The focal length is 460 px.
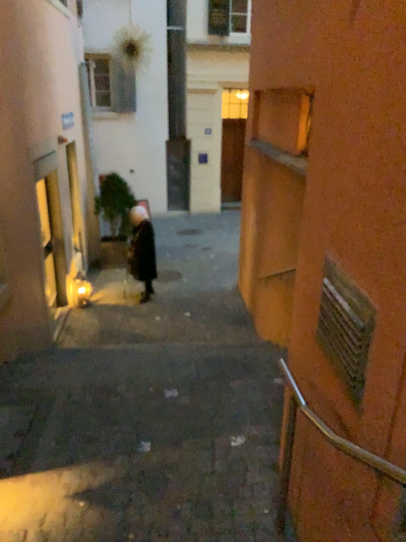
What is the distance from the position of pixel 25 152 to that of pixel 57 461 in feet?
10.5

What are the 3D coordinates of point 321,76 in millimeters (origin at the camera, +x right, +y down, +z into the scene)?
(475, -750, 1811)

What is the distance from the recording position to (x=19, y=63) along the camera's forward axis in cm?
453

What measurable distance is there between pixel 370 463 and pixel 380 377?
26cm

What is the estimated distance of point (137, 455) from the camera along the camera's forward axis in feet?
9.15

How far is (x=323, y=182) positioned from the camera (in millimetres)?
1840

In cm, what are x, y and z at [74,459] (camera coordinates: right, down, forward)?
(-78, 118, 276)

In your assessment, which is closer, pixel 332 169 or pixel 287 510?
pixel 332 169

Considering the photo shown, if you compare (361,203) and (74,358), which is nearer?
(361,203)

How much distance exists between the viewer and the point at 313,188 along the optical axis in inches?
78.8

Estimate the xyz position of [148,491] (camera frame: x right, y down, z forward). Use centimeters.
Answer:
(-30, 125, 251)

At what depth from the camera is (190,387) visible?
3.53 m

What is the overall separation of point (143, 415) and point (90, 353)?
42.9 inches

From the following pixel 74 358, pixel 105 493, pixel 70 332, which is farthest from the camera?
pixel 70 332

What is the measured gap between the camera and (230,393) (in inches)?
135

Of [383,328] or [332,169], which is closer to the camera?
[383,328]

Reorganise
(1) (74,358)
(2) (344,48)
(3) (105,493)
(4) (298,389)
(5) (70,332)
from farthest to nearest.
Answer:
(5) (70,332) → (1) (74,358) → (3) (105,493) → (4) (298,389) → (2) (344,48)

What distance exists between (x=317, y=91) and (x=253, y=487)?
6.81 feet

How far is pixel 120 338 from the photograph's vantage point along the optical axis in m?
4.38

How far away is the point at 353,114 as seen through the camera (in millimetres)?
1523

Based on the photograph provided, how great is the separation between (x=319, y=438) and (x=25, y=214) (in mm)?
3801

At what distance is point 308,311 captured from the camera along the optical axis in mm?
2096

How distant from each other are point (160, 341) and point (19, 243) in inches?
67.5
